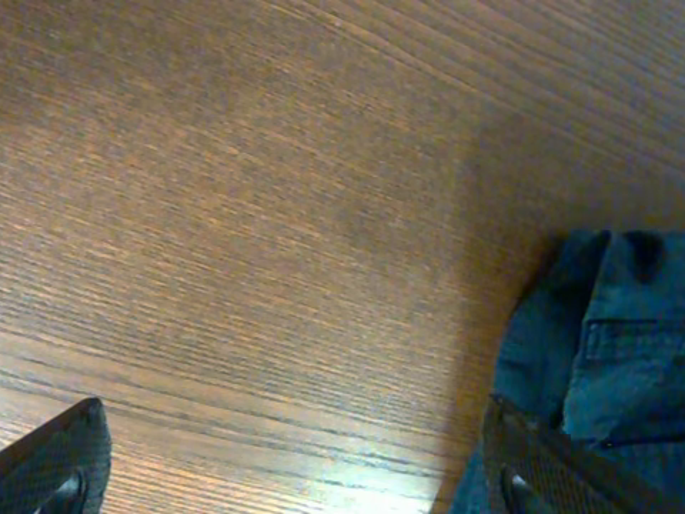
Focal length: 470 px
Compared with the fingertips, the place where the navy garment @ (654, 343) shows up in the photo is higher.
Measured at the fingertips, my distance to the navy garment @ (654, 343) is 18.9 cm.
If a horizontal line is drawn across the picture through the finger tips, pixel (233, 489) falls below it.
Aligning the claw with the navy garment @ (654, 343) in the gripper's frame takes 15.7 cm to the right and 5.0 cm down.
